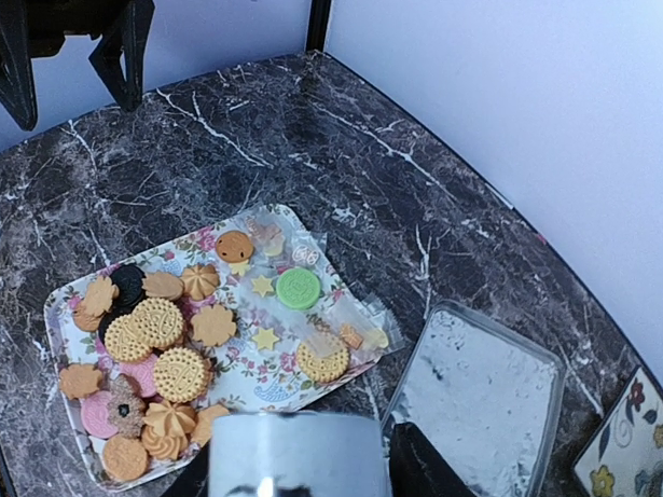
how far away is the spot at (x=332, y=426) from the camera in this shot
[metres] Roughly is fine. Its depth is about 0.06 metres.
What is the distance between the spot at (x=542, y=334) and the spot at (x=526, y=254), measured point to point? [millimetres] 119 millimetres
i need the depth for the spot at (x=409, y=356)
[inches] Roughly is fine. 14 inches.
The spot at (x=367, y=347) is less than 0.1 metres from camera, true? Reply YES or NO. NO
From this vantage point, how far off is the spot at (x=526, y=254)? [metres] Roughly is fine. I'd say 0.46 metres.
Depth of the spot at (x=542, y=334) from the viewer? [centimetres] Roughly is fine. The depth is 39 centimetres.
